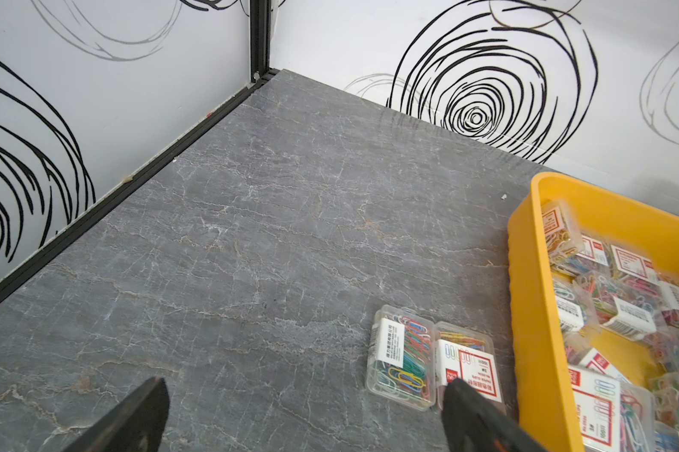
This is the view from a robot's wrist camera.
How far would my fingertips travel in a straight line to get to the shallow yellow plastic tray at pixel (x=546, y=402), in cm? 21.4 cm
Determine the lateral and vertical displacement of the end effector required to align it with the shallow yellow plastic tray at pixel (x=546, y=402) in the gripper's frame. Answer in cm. right by 17.1 cm, down by 11.0 cm
